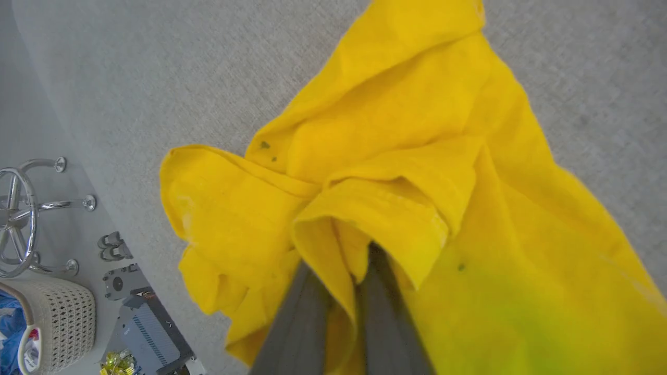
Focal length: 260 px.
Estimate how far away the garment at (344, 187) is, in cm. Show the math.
Actual size: about 16.3 cm
Opposite edges: (161, 187), (585, 187)
Apparent size = 585 - 161 = 424 px
Distance from the camera = focal length * actual size / apparent size = 260 * 16.3 / 424 = 10.0 cm
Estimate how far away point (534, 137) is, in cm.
8.8
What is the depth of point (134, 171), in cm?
16.3
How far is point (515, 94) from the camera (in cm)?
8.7
